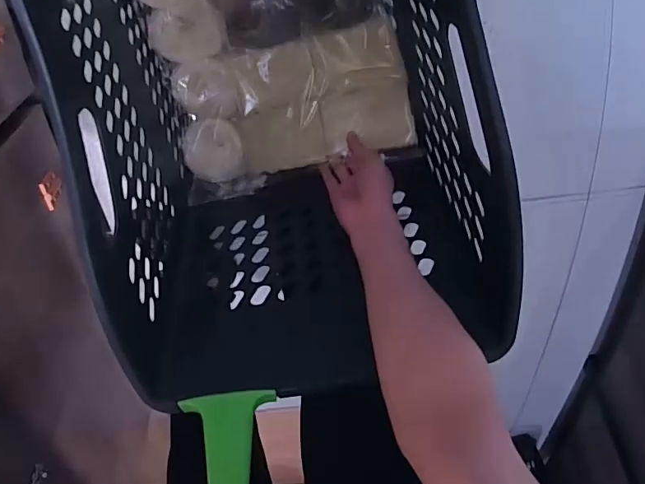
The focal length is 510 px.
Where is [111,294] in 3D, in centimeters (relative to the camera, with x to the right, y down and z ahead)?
(-19.7, 4.9, 44.5)

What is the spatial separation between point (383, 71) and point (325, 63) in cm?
7.6

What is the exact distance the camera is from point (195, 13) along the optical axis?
59.1 cm

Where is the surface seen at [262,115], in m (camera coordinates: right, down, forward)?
(-0.077, -0.168, 0.655)

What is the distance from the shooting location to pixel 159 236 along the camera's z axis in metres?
0.58

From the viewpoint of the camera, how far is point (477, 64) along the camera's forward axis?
15.54 inches

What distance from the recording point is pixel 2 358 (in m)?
0.57

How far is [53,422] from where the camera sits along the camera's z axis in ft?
2.26

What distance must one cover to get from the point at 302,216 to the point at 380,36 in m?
0.25

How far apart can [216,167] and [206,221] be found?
0.273ft

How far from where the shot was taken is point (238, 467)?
1.431 ft

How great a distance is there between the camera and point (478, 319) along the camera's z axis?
49.5 centimetres

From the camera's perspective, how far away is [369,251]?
1.689 feet

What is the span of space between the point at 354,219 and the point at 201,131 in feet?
0.91

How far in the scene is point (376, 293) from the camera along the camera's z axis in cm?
47.1

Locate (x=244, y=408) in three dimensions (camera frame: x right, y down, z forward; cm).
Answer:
(-7.2, 16.0, 46.5)
